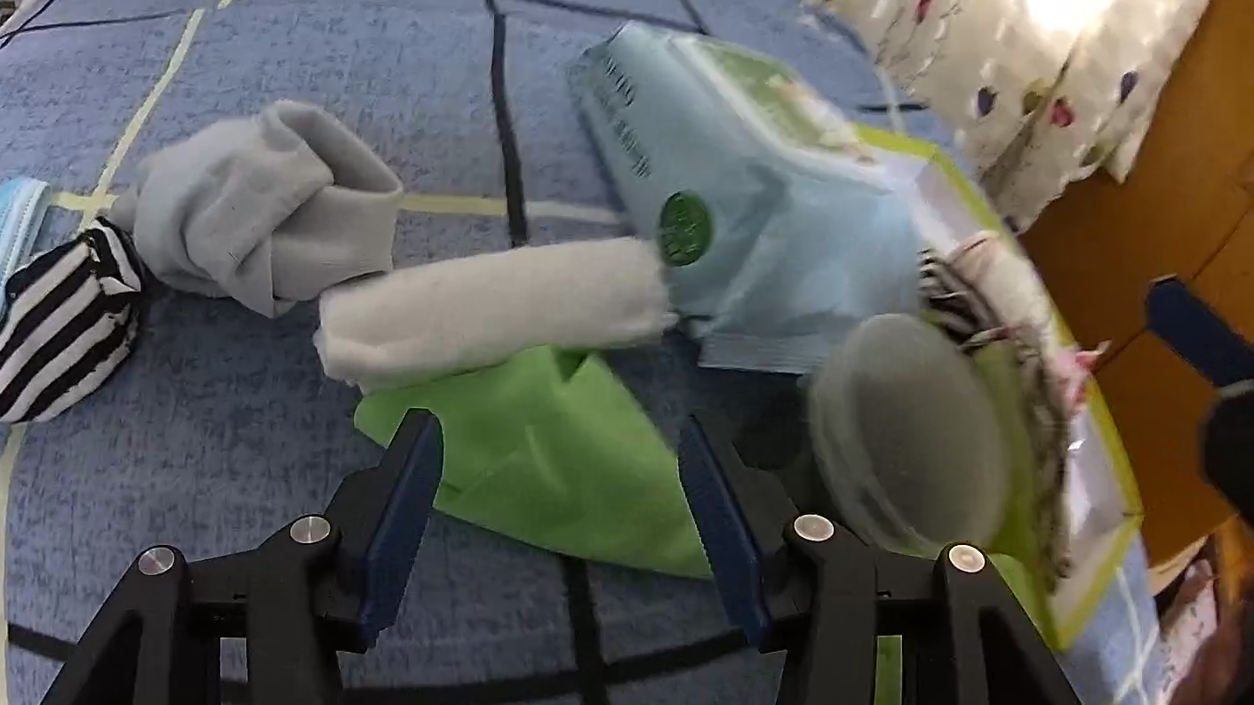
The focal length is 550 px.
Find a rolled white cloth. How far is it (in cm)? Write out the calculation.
Location: (489, 310)
Edges: (480, 254), (500, 364)
Span in pixels = √((500 − 480)² + (364 − 254)²) = 112 px
True span ≈ 3.0 cm
Distance from the camera = focal length × true span ÷ span in pixels = 550 × 3.0 ÷ 112 = 14.7 cm
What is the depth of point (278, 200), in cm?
12.3
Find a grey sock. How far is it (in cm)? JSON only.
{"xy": [267, 212], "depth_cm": 12.1}
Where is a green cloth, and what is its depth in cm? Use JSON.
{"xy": [560, 461], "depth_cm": 12.6}
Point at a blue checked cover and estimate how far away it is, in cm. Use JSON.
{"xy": [347, 61], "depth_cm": 23.5}
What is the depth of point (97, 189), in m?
0.155
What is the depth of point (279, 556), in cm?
6.6
